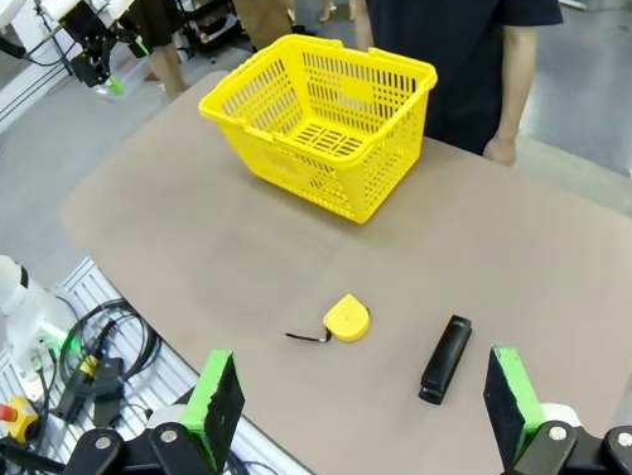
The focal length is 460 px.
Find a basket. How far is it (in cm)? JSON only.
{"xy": [323, 118], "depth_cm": 94.4}
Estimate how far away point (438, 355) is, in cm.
56.4
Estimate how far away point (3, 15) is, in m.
0.45
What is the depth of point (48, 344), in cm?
81.5
